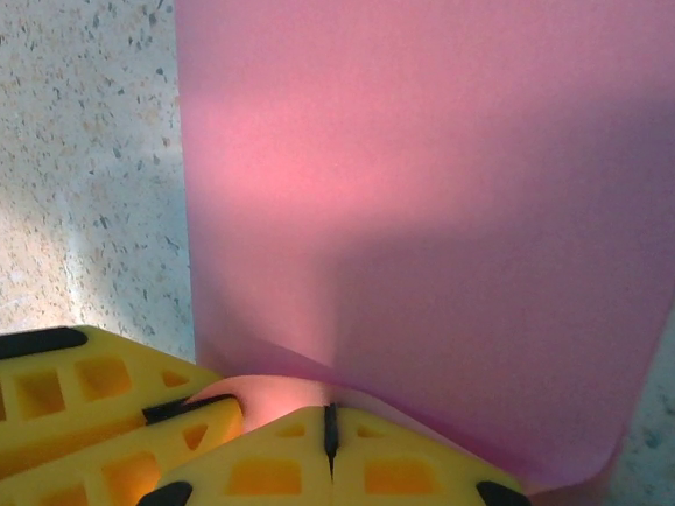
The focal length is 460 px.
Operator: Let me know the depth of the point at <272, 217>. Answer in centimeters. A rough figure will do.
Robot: Roughly 9cm.
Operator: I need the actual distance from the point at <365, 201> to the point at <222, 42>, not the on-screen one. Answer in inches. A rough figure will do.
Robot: Just about 2in.
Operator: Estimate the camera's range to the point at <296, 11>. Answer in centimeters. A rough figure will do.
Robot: The camera is 8cm from the point at <296, 11>.
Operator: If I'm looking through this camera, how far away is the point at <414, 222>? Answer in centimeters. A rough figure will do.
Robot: Maybe 7cm.
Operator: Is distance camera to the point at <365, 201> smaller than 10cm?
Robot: yep
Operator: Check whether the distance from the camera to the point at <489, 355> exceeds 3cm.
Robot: yep
